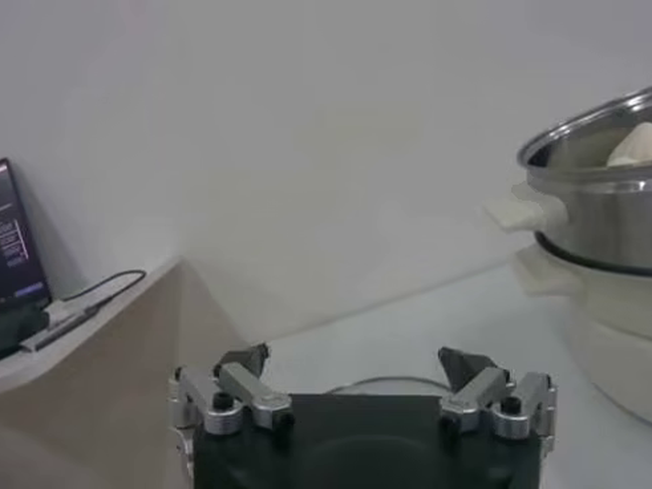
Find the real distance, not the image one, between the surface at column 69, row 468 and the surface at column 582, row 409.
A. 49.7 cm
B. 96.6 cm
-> B.
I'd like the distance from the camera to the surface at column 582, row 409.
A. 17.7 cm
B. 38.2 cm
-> B.
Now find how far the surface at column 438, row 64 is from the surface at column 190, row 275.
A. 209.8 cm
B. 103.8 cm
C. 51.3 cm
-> C.
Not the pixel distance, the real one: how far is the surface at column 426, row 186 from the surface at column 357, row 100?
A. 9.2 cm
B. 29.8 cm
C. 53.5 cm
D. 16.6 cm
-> D.
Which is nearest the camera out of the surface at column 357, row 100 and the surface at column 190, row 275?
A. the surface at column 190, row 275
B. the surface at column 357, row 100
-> B.
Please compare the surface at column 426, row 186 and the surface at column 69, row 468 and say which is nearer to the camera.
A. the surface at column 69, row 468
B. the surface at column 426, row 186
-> B.
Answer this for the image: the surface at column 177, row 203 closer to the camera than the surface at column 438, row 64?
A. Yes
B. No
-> B.
